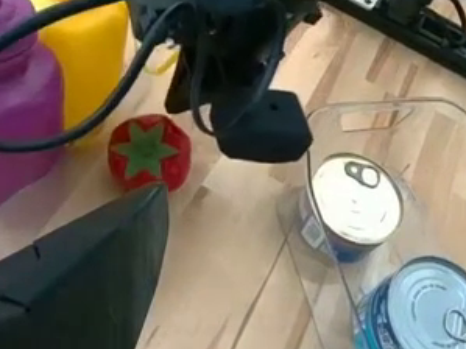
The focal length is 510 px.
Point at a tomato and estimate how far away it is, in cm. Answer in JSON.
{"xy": [150, 151], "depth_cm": 38.5}
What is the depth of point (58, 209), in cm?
38.8
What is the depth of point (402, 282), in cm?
36.8
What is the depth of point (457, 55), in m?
0.643
